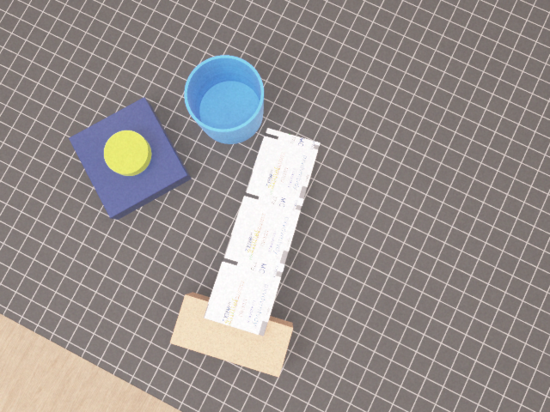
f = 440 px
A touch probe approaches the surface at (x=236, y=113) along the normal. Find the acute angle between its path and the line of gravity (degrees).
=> 0
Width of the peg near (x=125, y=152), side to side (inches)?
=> 1.8
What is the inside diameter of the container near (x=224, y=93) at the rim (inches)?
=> 2.9
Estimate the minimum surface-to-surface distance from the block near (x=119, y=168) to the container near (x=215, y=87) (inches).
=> 1.5
